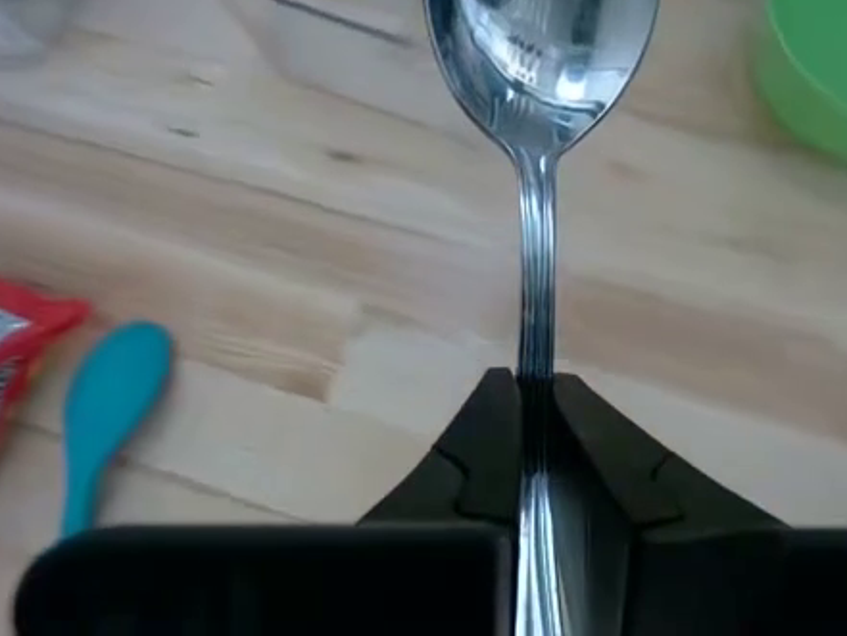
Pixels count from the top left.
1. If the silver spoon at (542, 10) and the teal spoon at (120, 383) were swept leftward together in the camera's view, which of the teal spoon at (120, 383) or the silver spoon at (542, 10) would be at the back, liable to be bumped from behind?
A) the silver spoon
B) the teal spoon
A
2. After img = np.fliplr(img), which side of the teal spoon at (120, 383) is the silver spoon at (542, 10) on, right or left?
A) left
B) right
A
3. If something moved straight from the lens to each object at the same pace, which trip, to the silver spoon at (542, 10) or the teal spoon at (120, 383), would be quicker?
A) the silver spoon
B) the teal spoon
A
